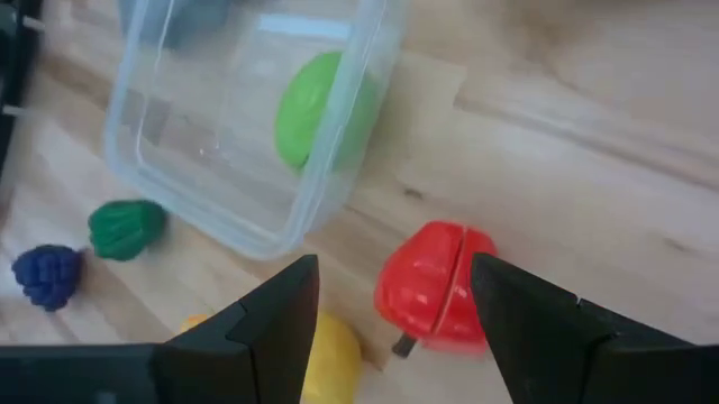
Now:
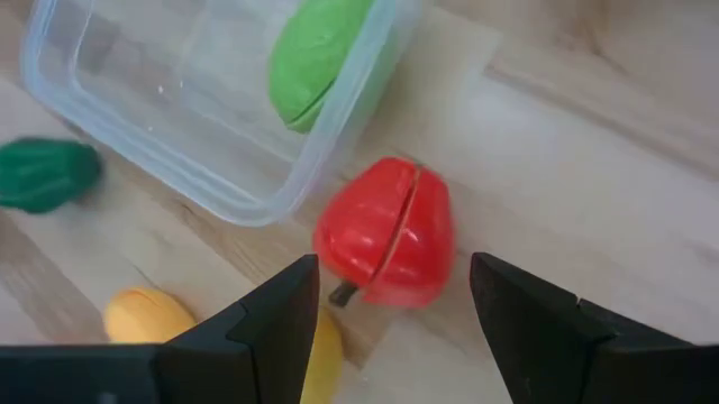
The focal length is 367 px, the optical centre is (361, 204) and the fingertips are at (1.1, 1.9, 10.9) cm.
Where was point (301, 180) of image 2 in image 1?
[299, 214]
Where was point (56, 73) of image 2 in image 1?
[127, 149]
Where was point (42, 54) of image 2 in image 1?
[117, 137]
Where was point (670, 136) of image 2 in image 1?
[629, 141]
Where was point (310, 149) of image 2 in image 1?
[303, 190]
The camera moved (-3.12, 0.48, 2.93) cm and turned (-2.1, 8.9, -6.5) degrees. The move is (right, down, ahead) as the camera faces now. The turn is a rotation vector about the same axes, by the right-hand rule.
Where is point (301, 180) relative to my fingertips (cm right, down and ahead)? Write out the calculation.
Match in image 1: (299, 214)
Lens distortion: small
Without the rotation = (299, 214) rotated by (2.1, -8.9, 6.5) degrees = (238, 190)
Disparity in x = 238 − 301 = -63 px
Pixels from centre = 238 − 361 = -123 px
Depth = (focal length × move right − pixels from centre × move ahead) / disparity = (367 × (-3.12) − (-123) × 2.93) / (-63) = (-1145.04 − (-360.39)) / (-63) = -784.65 / (-63) = 12.5 cm
Right of the camera = (x − centre x) × depth / focal length = (301 − 361) × 12.5 / 367 = -2.0 cm
Down from the camera = (y − centre y) × depth / focal length = (180 − 204) × 12.5 / 367 = -0.8 cm
From the fingertips = (right, down, depth) − fingertips = (-2.0, -0.8, 12.5) − (1.1, 1.9, 10.9) = (-3.1, -2.7, 1.6) cm
Would the fingertips close on that exact spot? no
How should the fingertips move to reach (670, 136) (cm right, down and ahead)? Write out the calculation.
Match in image 1: (629, 141)
Lens distortion: small
Without the rotation = (629, 141) rotated by (2.1, -8.9, 6.5) degrees = (557, 159)
Disparity in x = 557 − 670 = -113 px
Pixels from centre = 557 − 361 = 196 px
Depth = (focal length × move right − pixels from centre × move ahead) / disparity = (367 × (-3.12) − 196 × 2.93) / (-113) = (-1145.04 − 574.28) / (-113) = -1719.32 / (-113) = 15.2 cm
Right of the camera ≈ 13.0 cm
Down from the camera ≈ -2.9 cm
From the fingertips = (right, down, depth) − fingertips = (13.0, -2.9, 15.2) − (1.1, 1.9, 10.9) = (11.9, -4.8, 4.3) cm
Would the fingertips close on that exact spot? no
